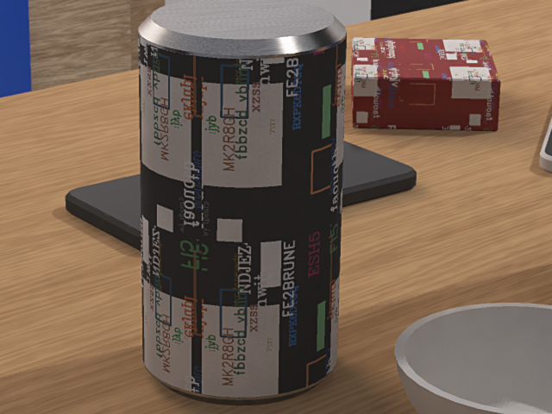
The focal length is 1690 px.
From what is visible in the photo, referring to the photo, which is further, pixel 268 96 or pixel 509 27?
pixel 509 27

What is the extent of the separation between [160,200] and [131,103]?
1.136 ft

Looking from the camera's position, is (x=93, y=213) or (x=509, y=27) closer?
(x=93, y=213)

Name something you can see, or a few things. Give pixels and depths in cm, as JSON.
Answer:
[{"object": "can", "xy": [241, 197], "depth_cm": 52.1}]

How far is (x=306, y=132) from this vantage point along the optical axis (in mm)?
521

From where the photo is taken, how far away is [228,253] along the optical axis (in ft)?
1.731

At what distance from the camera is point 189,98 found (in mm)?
514

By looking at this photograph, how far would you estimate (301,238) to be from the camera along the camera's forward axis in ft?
1.747

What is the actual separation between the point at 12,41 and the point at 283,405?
8.465 feet

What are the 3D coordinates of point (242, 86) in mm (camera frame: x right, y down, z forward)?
(-10, -36, 509)

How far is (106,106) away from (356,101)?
0.431 ft

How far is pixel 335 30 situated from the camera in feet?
1.731

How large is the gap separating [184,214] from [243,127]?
0.036 metres

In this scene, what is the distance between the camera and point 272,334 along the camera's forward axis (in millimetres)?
539

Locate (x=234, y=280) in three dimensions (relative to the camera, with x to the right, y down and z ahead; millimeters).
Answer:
(-13, 23, 530)

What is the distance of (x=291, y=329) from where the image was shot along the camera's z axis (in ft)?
1.776

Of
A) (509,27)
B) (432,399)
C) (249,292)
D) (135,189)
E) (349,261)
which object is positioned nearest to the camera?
(432,399)

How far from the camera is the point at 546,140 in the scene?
79.9 centimetres
